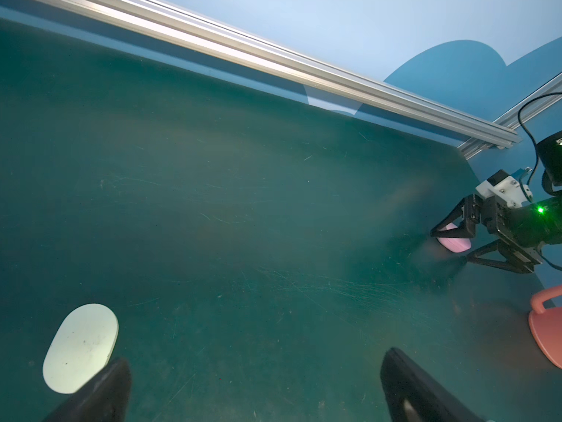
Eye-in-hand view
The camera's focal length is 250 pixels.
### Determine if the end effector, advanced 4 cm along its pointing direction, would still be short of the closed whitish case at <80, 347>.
Yes

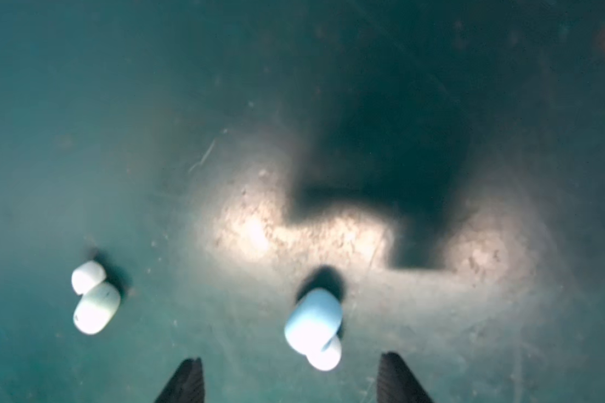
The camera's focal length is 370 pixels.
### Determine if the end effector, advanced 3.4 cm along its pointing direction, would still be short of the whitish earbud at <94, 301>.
Yes

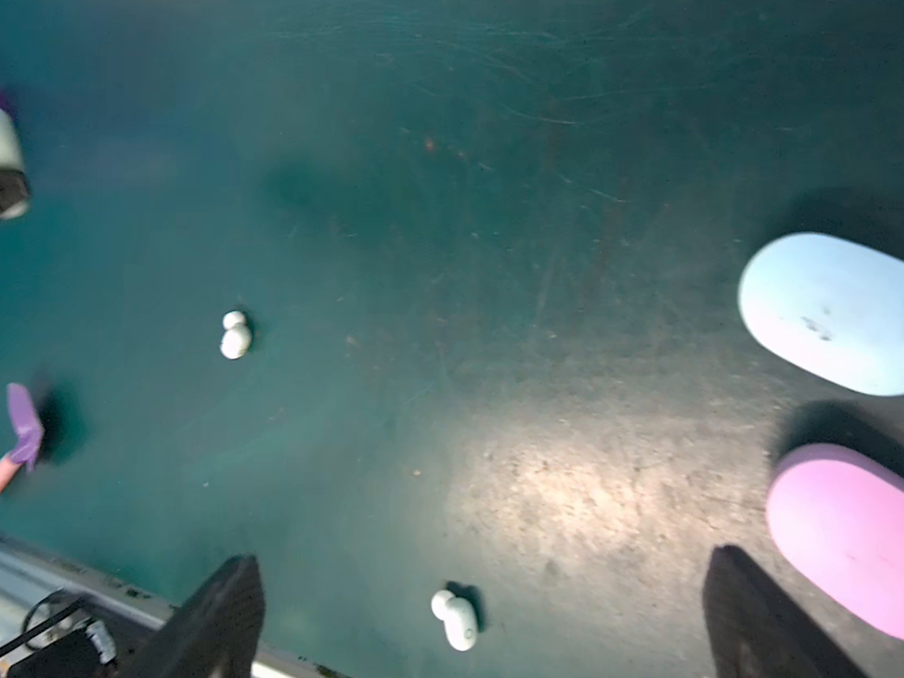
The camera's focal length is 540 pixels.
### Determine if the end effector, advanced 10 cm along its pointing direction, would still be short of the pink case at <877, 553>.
No

